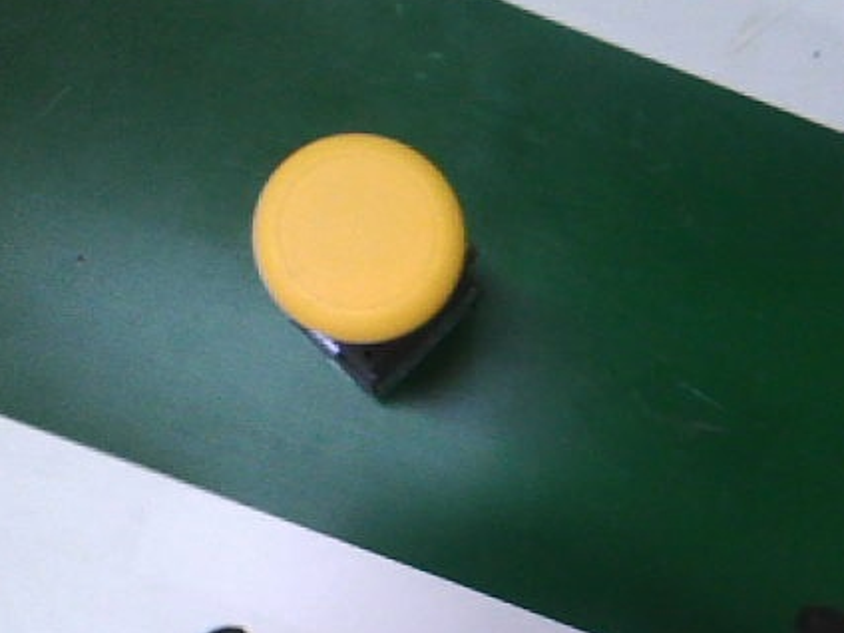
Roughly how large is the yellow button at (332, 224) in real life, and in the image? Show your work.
Real size ≈ 3.7 cm
Endpoints: (263, 190), (454, 285)
Apparent size = √((454 - 263)² + (285 - 190)²) = 213 px
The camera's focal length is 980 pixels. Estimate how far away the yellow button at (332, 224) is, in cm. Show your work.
Distance = focal length × real size / apparent size = 980 × 3.7 / 213 = 17.0 cm
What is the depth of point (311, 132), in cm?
25.1
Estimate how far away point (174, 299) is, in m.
0.24
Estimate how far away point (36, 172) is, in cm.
24.8
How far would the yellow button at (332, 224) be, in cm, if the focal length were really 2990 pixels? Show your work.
Distance = focal length × real size / apparent size = 2990 × 3.7 / 213 = 51.9 cm
